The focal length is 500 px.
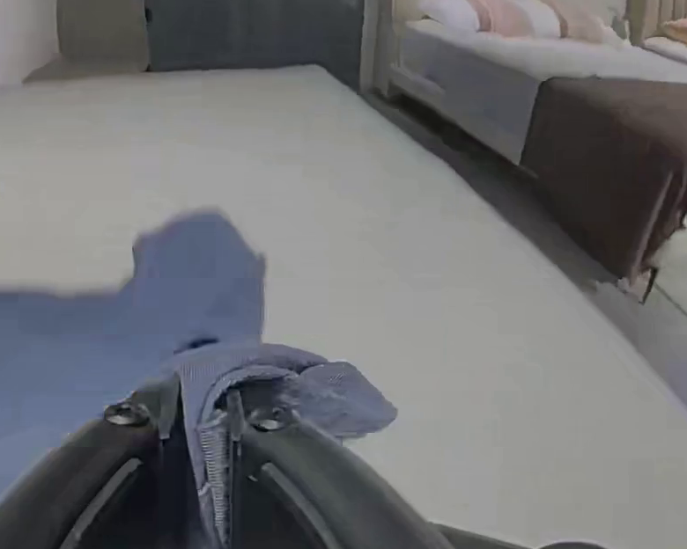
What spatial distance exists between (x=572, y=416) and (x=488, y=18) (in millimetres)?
2620

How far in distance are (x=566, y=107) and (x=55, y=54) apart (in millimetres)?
2596

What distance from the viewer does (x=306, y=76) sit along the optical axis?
1299mm

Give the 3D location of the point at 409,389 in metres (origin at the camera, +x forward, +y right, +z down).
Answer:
(0.442, 0.061, 0.102)

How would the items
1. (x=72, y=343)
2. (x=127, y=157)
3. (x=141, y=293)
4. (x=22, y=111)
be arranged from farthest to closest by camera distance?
1. (x=22, y=111)
2. (x=127, y=157)
3. (x=141, y=293)
4. (x=72, y=343)

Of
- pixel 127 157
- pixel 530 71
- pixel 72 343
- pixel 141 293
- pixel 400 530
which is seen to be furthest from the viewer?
pixel 530 71

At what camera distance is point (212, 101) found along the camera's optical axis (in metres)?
1.05

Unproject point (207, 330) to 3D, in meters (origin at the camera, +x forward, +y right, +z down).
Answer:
(0.459, -0.125, 0.055)

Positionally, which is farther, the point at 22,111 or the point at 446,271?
the point at 22,111

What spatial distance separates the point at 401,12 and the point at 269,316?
2716 mm

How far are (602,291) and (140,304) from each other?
149.4cm

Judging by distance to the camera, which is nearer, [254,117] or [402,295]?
[402,295]

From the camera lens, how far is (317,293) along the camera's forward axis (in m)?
0.54

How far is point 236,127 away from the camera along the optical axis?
3.048 ft

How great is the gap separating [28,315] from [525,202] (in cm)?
190.9

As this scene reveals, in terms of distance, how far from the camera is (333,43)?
2.90 meters

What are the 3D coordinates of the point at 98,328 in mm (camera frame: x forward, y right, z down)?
(434, -226, 58)

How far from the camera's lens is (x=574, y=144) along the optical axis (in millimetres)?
1599

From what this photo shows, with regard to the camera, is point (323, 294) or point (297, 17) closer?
point (323, 294)

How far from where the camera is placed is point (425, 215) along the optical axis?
708 millimetres

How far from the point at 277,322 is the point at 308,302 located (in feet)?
0.15

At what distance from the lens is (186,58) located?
103.59 inches

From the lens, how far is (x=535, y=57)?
199.4 cm
